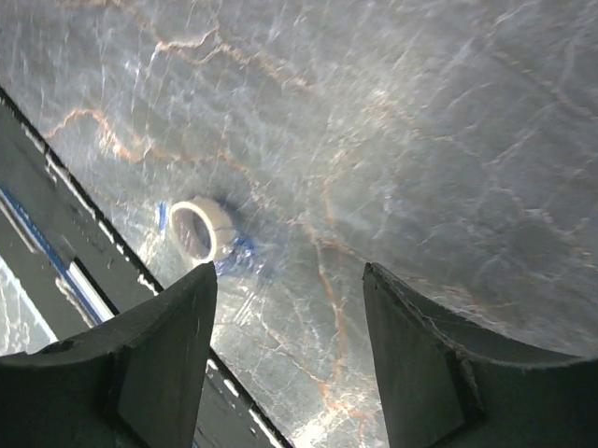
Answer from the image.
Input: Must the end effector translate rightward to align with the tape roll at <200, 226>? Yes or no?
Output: no
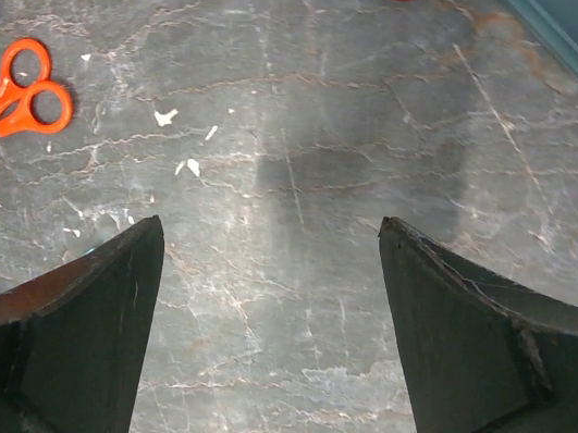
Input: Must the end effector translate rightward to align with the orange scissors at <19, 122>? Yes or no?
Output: no
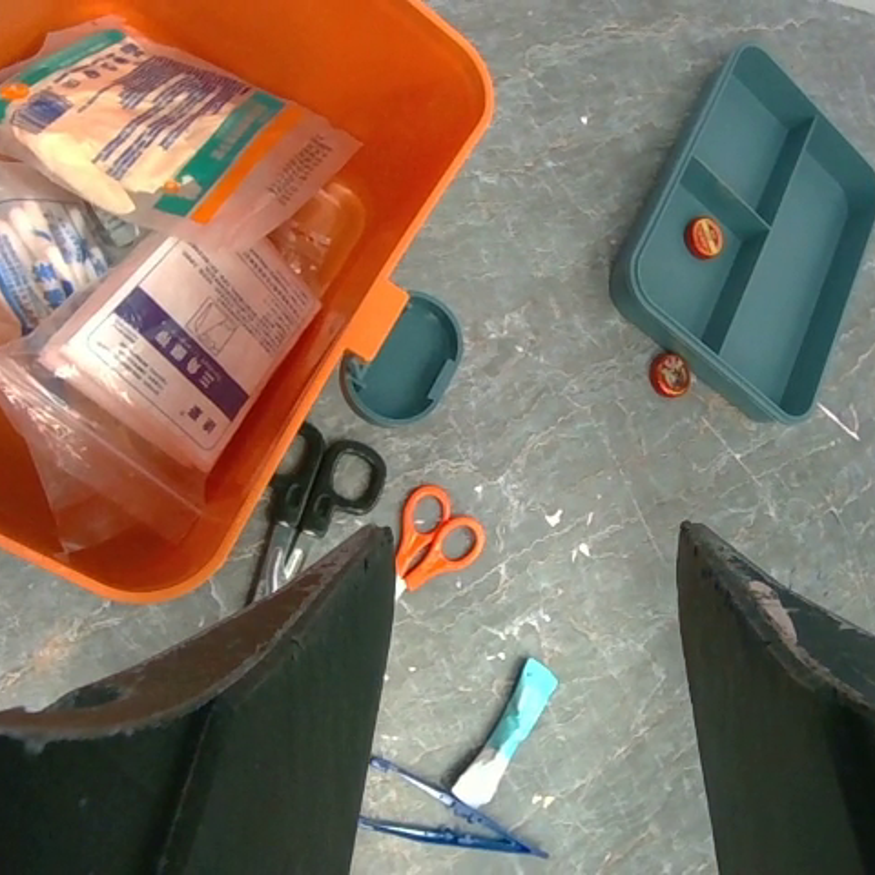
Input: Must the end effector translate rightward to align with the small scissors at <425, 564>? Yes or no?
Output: no
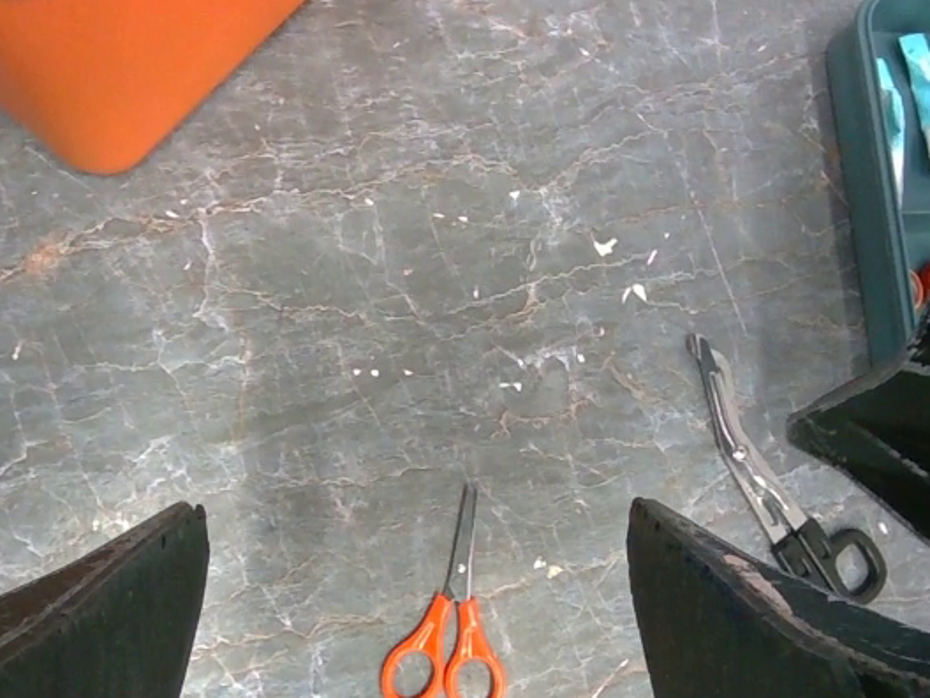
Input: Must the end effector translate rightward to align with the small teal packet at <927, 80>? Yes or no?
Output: yes
